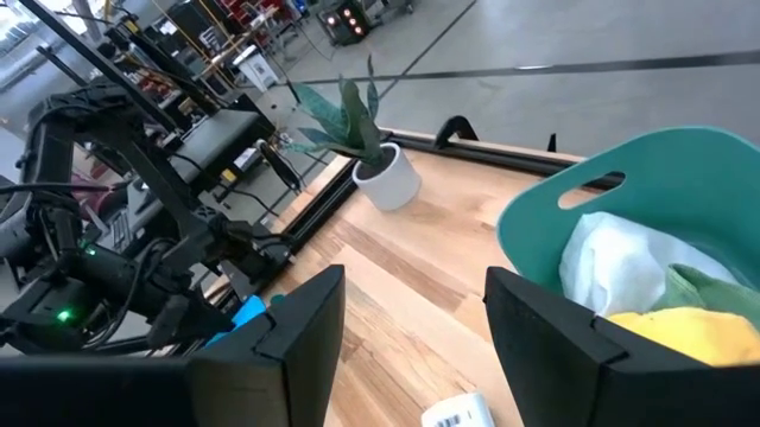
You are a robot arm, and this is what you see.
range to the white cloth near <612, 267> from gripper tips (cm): 26.6
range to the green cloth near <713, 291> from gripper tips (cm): 25.9
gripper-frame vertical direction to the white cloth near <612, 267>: down
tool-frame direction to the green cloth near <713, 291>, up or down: down
